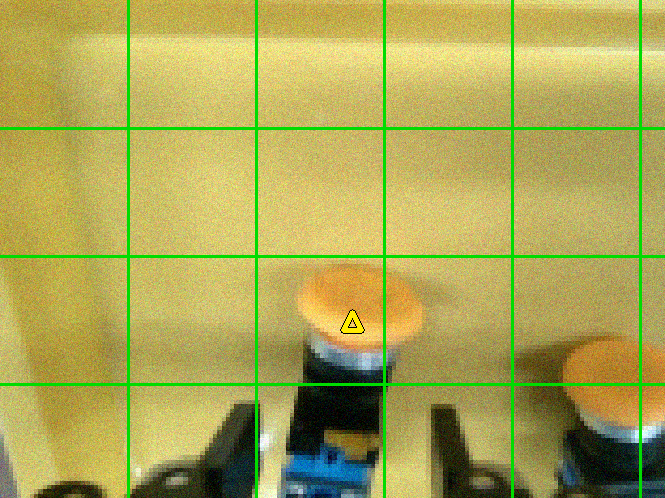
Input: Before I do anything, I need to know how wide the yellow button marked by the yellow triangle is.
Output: 4.0 centimetres
